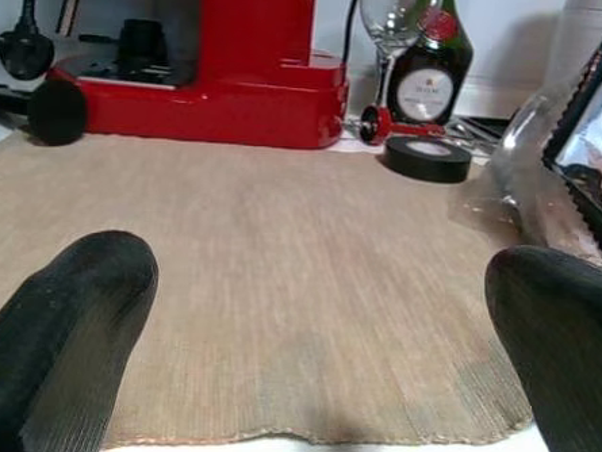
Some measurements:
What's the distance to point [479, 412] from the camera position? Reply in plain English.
19.3 centimetres, roughly.
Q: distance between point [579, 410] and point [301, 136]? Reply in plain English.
Best guess: 40.2 centimetres.
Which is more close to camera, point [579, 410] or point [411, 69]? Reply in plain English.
Point [579, 410] is nearer.
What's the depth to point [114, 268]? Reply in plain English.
8.3 centimetres from the camera.
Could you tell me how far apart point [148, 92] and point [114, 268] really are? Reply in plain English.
About 38.4 centimetres.
